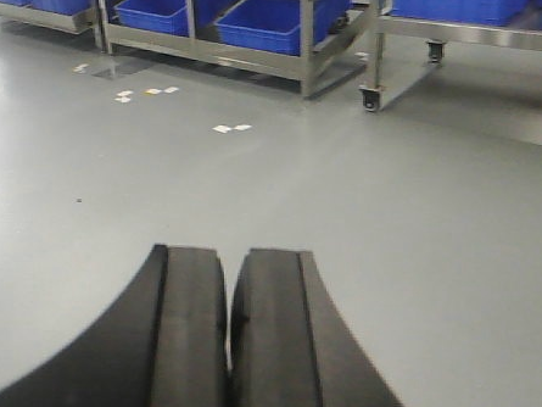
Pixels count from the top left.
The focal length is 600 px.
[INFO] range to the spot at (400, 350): 1324 mm
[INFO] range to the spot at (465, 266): 1569 mm
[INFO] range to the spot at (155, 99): 2583 mm
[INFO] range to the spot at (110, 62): 3035 mm
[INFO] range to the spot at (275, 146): 2162 mm
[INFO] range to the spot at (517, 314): 1418 mm
